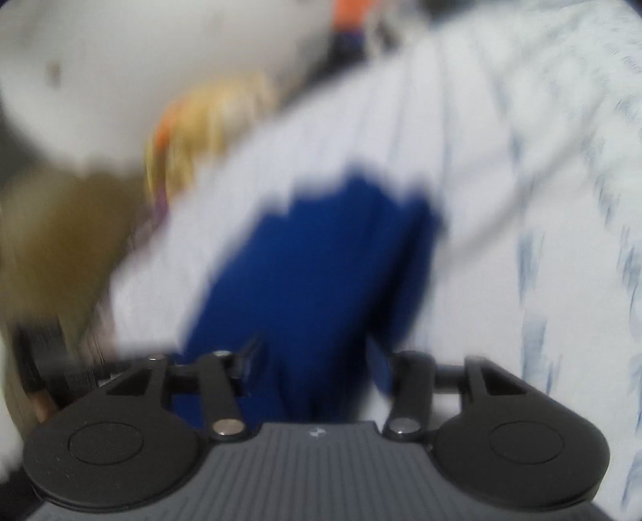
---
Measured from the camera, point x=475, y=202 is 0.204m away.
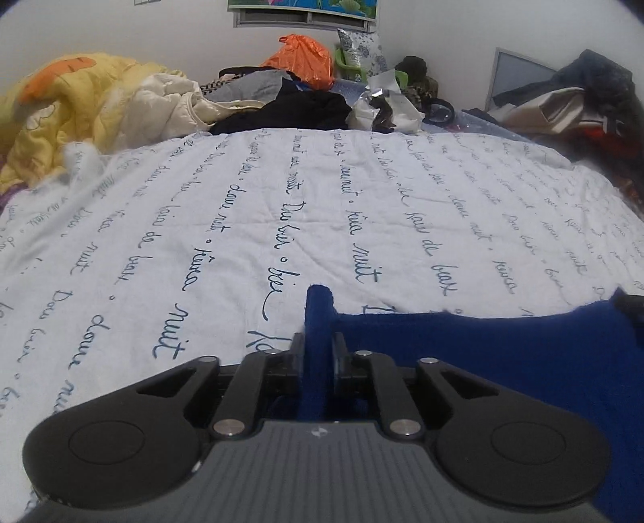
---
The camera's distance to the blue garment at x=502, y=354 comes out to 0.162m.
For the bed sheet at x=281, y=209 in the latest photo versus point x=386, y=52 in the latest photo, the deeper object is point x=386, y=52 in the latest photo.
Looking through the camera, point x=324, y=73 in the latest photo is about 1.132m away.
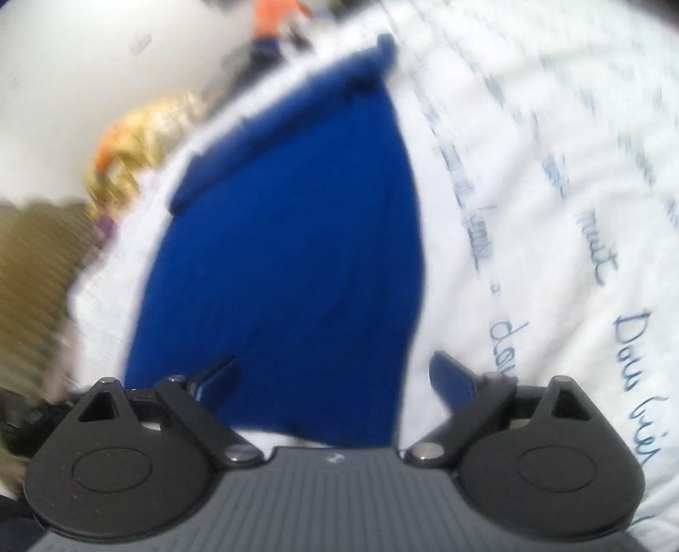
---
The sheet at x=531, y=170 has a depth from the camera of 0.155m.
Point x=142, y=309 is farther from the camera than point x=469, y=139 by 0.202m.
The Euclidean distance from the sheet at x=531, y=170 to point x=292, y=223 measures 0.194m.
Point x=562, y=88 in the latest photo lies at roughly 0.162m from the camera.
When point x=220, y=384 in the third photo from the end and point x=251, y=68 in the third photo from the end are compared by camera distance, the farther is point x=251, y=68 in the third photo from the end.
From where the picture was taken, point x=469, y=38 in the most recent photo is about 0.263m away.
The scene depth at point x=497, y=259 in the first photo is 0.168m.
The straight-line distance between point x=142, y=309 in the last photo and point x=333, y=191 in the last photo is 0.333m.
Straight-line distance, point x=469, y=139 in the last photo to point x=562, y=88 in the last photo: 0.101m.
